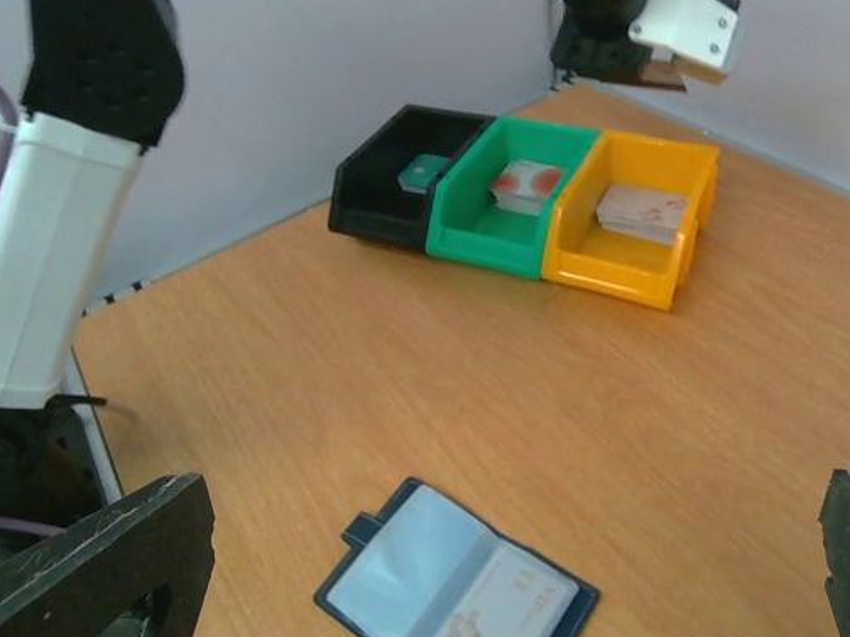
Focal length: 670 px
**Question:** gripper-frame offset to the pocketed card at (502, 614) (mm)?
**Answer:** left by 7, then down by 289, then forward by 202

